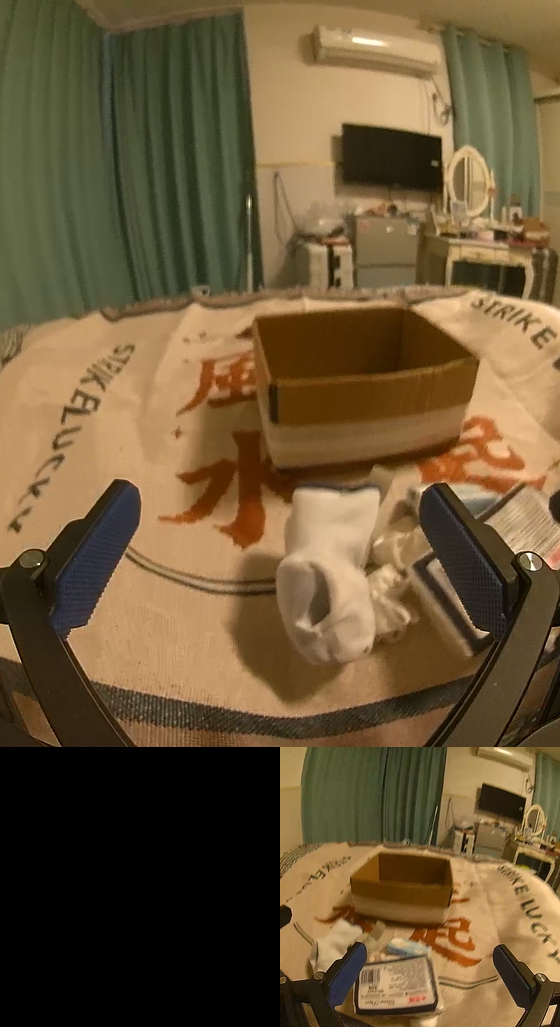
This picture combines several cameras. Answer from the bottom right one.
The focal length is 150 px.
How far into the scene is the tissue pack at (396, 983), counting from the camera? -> roughly 158 mm
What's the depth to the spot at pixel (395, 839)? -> roughly 2398 mm
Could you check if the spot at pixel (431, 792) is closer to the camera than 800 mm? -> nope
